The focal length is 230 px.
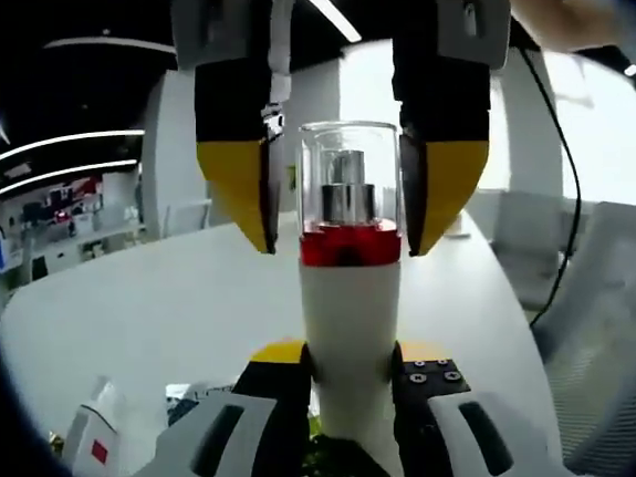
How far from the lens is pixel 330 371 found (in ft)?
0.288

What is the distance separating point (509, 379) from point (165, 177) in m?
2.770

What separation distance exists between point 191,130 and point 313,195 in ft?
9.328

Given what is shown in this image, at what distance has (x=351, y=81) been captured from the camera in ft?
6.765

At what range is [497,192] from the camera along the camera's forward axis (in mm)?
1587

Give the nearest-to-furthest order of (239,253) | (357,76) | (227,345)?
(227,345) < (239,253) < (357,76)

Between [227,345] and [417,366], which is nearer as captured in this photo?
[417,366]

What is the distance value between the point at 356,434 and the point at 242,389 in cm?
7.0

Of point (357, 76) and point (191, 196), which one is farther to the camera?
point (191, 196)

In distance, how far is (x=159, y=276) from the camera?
420 mm

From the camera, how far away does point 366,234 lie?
0.246ft

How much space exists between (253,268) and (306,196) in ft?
1.310

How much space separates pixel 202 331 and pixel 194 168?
8.703 feet

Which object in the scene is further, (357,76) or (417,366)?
(357,76)

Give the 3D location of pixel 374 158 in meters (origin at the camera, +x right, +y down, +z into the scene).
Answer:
(0.019, -0.027, 0.076)

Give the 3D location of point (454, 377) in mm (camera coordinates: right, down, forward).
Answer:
(45, 48, 60)

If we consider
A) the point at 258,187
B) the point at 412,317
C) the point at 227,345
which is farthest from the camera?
the point at 412,317

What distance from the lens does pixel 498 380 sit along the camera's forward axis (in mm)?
119

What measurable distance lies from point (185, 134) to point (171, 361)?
2.710 metres

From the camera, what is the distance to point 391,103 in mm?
1916

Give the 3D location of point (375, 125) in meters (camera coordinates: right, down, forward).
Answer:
(0.019, -0.040, 0.073)

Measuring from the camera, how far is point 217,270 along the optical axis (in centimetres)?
45.0

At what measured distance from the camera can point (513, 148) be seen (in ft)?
4.627
